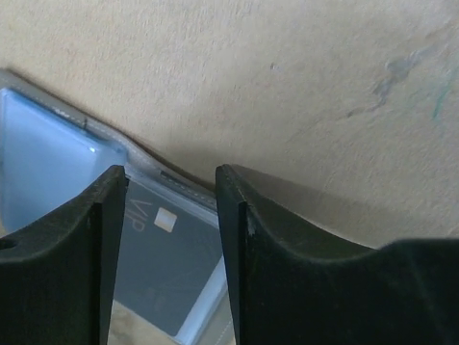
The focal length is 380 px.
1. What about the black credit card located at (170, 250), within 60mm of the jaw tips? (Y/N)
Y
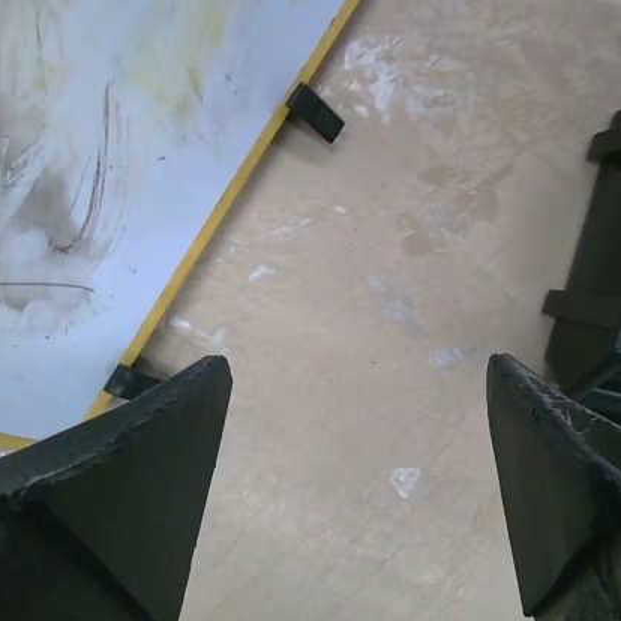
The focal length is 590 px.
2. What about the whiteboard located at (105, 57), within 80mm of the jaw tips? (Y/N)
N
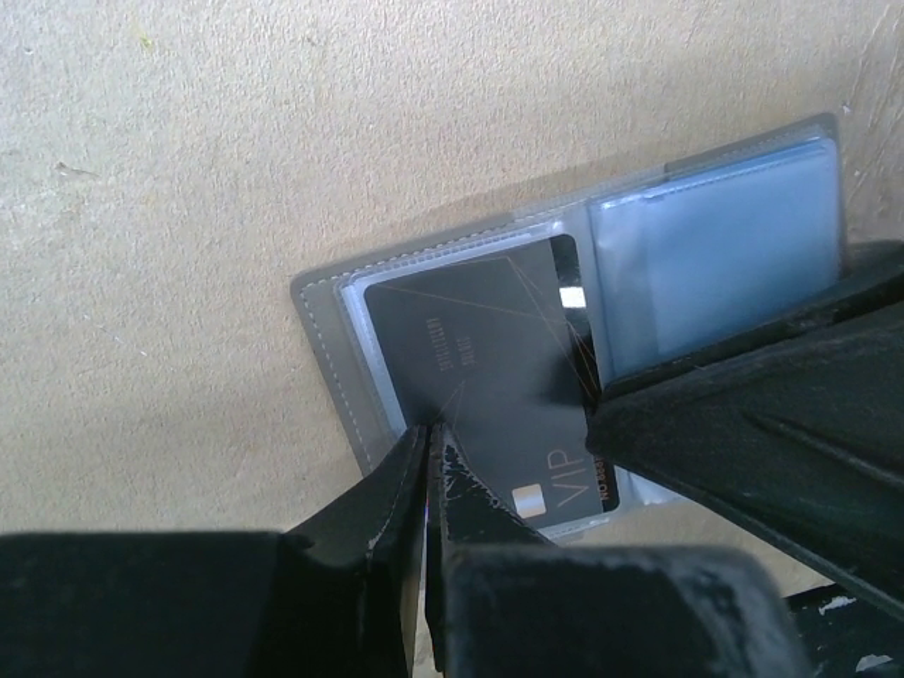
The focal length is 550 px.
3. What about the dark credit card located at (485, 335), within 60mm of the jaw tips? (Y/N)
Y
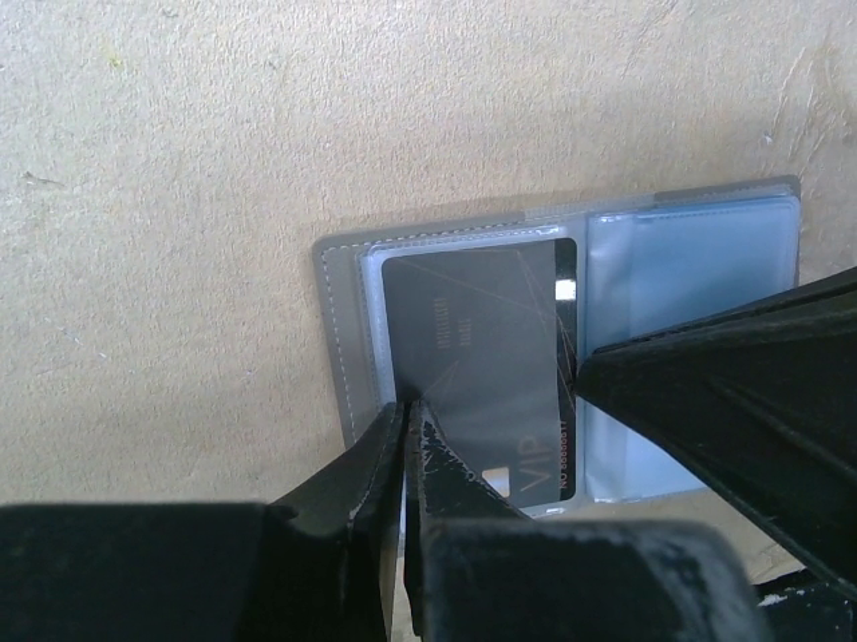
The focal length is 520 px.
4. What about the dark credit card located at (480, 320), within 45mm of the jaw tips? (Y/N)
Y
